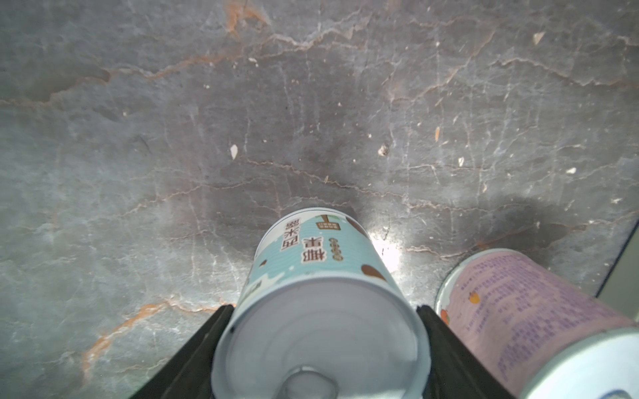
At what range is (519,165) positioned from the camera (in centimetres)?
13.0

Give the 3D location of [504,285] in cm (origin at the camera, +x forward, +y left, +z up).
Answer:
(11.5, -9.3, -4.5)

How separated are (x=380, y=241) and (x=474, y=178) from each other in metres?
0.064

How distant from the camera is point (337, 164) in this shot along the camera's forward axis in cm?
12.3

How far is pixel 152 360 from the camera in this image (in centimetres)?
14.4

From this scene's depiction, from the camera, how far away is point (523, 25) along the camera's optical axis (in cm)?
11.2

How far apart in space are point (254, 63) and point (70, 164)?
105 mm

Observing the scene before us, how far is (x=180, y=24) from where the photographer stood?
102 millimetres

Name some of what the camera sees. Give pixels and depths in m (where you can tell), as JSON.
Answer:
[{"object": "light blue can", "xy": [311, 263]}, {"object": "floor", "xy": [242, 103], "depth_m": 0.112}]

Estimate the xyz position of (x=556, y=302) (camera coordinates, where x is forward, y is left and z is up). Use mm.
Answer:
(99, -104, -46)

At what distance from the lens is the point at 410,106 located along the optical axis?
0.387ft

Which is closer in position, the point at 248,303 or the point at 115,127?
the point at 248,303

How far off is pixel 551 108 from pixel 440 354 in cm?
13.9

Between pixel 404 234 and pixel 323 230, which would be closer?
pixel 323 230

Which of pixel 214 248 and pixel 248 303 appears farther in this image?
pixel 214 248

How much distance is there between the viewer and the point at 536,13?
0.112 metres

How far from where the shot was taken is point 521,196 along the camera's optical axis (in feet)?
0.444

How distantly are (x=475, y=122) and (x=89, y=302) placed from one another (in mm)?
242
